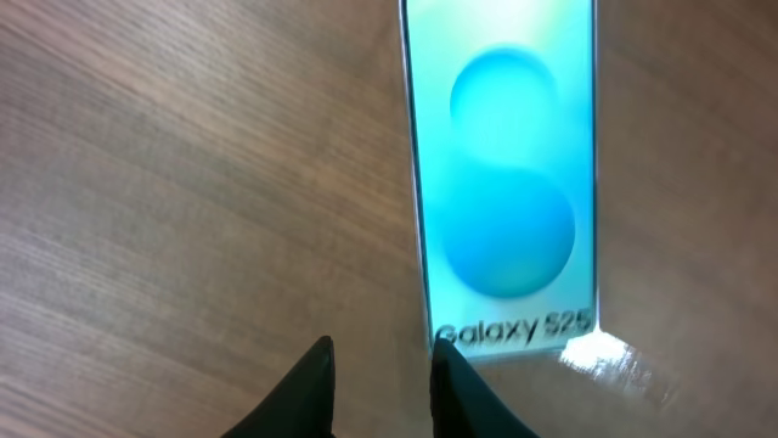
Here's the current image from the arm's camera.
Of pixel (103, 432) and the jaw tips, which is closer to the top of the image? the jaw tips
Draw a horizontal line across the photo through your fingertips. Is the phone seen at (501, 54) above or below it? above
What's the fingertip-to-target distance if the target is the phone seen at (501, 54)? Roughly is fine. 4 inches
